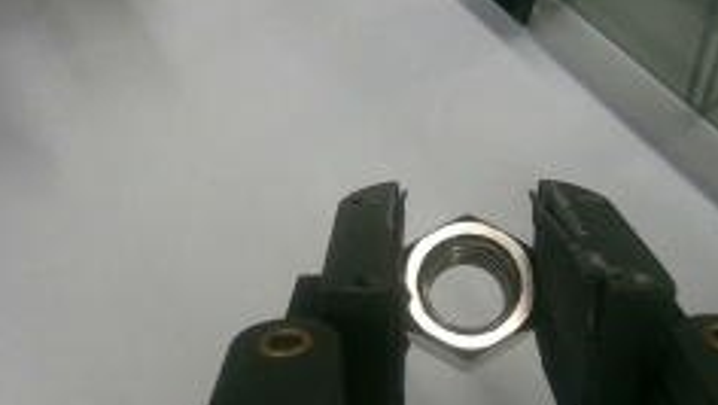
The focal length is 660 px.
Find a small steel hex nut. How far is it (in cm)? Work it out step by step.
Location: (463, 245)
Endpoints: (465, 217), (475, 363)
Span in the image = √((475 − 465)² + (363 − 217)²) = 146 px
Real span ≈ 2.1 cm
Distance from the camera = focal length × real span / span in the image = 660 × 2.1 / 146 = 9.5 cm
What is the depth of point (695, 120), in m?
0.155
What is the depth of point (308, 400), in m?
0.065
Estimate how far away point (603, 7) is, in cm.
15.7
